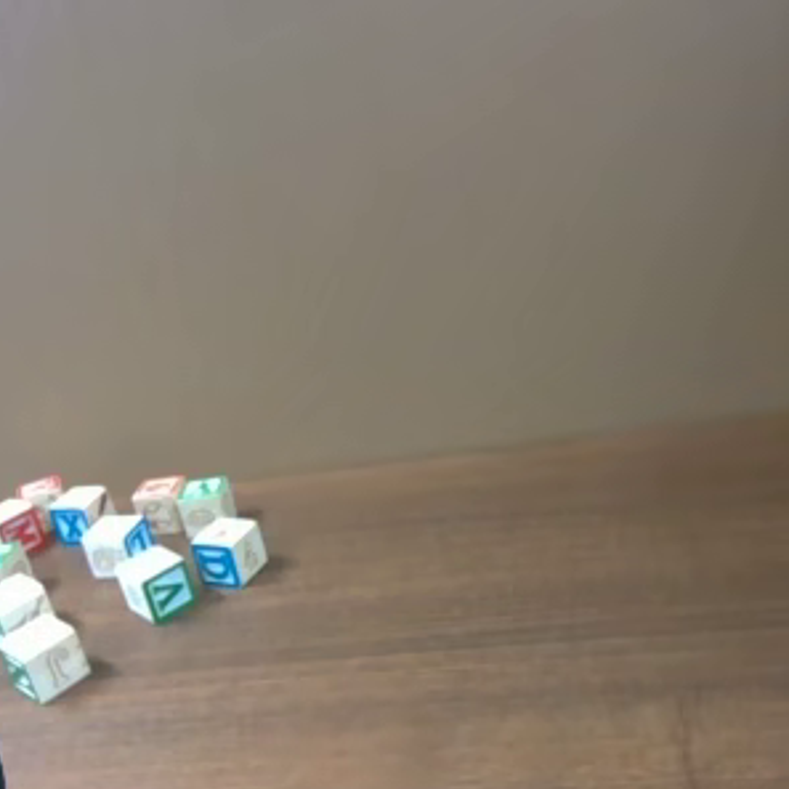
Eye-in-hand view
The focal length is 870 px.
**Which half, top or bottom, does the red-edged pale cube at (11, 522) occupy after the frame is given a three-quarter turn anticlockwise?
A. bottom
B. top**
B

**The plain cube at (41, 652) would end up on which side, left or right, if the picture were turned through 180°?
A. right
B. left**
A

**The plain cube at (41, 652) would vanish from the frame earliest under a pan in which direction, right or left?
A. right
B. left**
A

